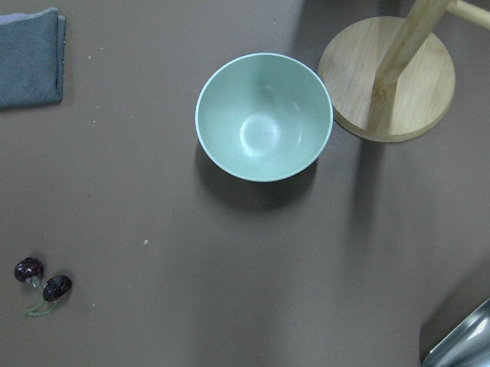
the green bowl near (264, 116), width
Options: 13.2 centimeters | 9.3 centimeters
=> 13.2 centimeters
